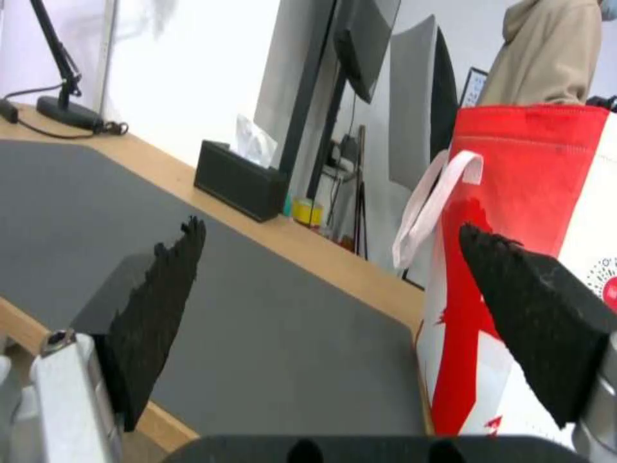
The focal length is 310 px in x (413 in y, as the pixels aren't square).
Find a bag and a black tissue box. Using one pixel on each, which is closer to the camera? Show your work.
Bag: pixel (530, 172), depth: about 25.2 cm
Black tissue box: pixel (251, 188), depth: about 75.7 cm
Compare the depths: 25.2 < 75.7
Closer: bag
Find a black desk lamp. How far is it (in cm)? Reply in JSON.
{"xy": [58, 108], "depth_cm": 81.9}
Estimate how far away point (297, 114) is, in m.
1.03
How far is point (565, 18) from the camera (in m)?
0.93
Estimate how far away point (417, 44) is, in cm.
163.4
